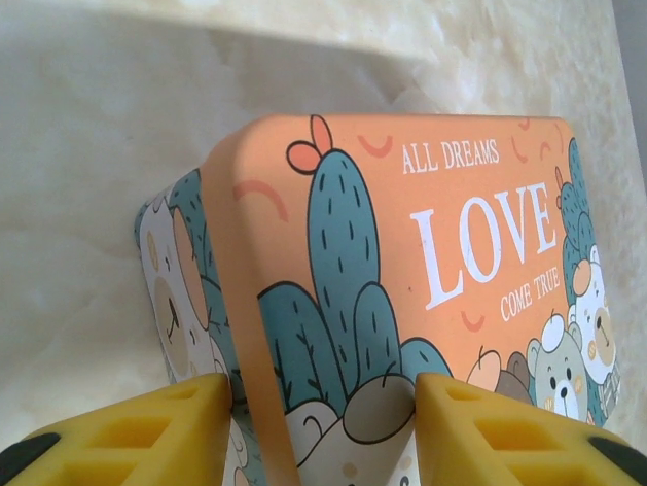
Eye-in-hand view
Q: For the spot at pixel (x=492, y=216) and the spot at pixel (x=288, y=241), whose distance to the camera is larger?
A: The spot at pixel (x=492, y=216), by depth.
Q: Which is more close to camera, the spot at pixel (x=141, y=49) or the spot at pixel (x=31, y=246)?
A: It's the spot at pixel (x=31, y=246).
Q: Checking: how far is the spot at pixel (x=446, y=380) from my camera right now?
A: Around 8.6 centimetres.
